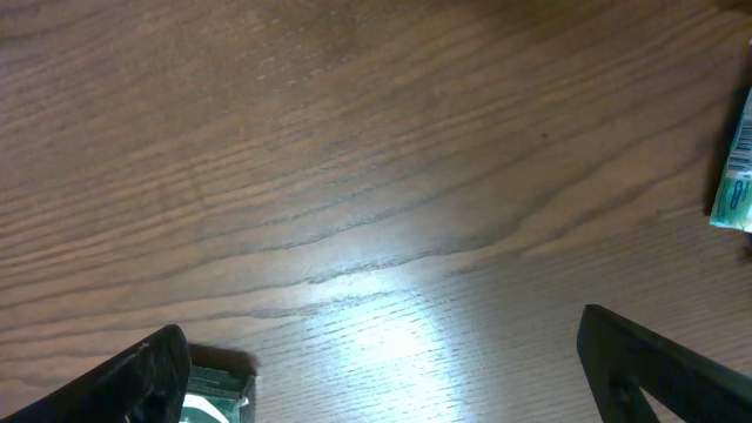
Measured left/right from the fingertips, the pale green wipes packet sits 18.7 cm to the right.
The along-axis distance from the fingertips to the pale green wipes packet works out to 10.8 cm.
